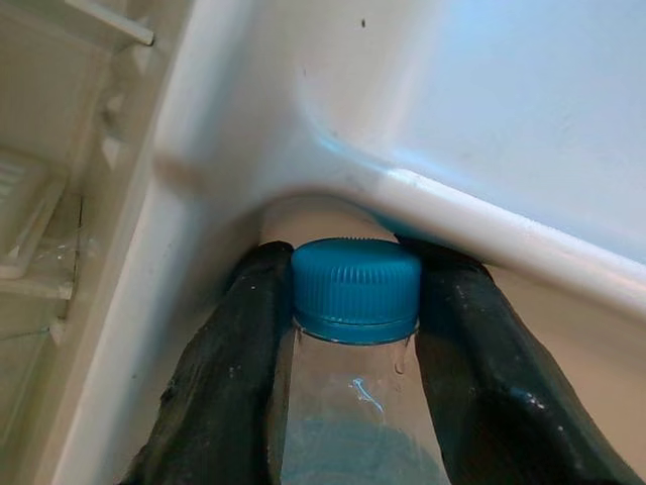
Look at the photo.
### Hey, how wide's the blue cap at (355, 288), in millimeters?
Just about 26 millimeters.

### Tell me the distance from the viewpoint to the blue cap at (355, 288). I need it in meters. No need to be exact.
0.08 meters, roughly.

